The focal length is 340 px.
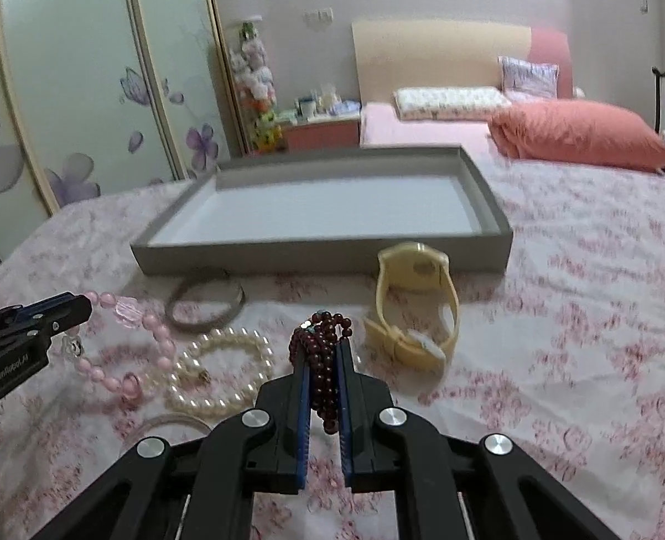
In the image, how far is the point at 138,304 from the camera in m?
0.264

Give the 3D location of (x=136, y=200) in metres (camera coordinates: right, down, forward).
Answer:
(-0.316, -0.112, 0.479)

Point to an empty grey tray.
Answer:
(325, 255)

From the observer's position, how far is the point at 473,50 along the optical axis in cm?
166.3

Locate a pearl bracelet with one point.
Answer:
(225, 402)

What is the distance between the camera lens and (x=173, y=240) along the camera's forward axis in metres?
0.340

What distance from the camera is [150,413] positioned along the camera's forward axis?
0.579 feet

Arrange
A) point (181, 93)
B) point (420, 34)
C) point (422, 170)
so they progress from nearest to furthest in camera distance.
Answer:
point (422, 170) < point (181, 93) < point (420, 34)

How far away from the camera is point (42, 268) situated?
35.4cm

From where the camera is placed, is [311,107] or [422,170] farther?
[311,107]

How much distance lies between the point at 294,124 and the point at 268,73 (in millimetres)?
420

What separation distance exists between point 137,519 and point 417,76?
224.5 centimetres

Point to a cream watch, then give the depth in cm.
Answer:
(413, 311), 22.1 cm

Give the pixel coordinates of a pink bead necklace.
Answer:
(163, 342)

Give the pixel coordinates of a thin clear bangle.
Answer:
(169,420)

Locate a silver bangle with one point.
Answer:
[203,325]

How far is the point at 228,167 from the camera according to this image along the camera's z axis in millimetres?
433

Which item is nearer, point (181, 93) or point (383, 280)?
point (383, 280)

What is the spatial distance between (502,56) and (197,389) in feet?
7.637

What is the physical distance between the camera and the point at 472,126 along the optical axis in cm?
148.3

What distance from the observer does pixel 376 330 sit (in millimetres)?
192

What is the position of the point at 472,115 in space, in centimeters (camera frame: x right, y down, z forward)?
(73.6, -79.9, 154.7)

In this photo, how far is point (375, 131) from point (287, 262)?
1.468 meters
